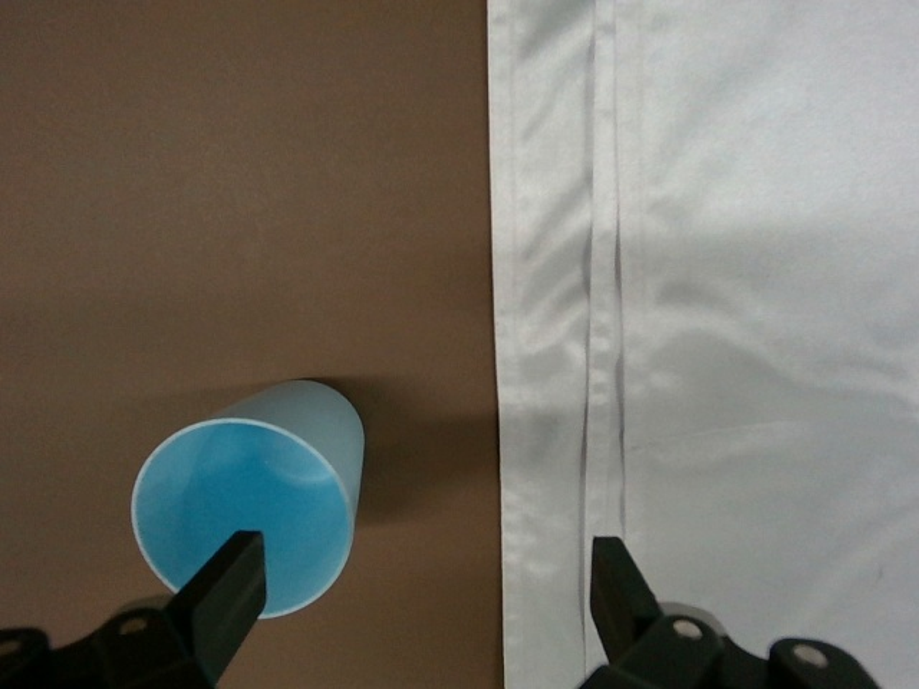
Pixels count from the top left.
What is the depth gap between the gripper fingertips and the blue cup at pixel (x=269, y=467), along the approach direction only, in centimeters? 10.7 cm along the approach axis.
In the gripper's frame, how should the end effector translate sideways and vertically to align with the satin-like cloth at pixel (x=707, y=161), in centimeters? Move 11.6 cm right and 13.7 cm up.
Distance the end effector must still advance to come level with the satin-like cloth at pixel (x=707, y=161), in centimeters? Approximately 8.9 cm.
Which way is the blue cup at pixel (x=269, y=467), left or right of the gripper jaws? My answer: left.
